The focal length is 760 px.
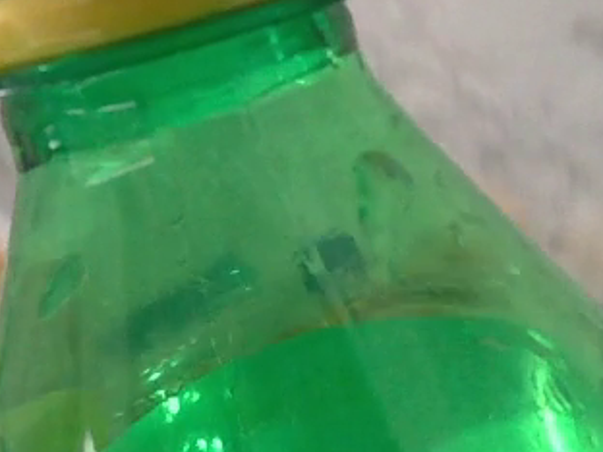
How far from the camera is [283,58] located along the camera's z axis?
0.237 feet

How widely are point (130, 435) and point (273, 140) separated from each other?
29mm

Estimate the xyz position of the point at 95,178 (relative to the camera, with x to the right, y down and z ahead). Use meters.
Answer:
(-0.019, -0.005, 0.073)

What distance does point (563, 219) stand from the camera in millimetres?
371

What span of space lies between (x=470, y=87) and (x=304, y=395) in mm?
382

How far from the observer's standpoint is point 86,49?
0.067 metres

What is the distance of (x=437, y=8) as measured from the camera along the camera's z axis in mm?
457

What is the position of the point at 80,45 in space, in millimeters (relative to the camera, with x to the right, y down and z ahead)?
(-19, -16, 67)

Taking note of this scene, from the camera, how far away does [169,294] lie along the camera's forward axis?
70 millimetres

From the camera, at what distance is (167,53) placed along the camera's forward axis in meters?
0.068

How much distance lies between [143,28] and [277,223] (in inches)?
0.83

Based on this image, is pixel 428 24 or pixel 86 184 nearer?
pixel 86 184

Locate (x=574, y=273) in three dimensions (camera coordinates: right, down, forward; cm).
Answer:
(13.1, 2.3, 35.8)

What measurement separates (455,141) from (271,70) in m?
0.354

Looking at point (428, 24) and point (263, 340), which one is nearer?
point (263, 340)

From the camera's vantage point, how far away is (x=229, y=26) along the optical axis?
6.8 cm

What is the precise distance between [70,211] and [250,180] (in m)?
0.017

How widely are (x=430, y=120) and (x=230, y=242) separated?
1.209ft

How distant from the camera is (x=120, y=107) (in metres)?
0.070

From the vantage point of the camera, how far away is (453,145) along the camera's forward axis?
412 millimetres
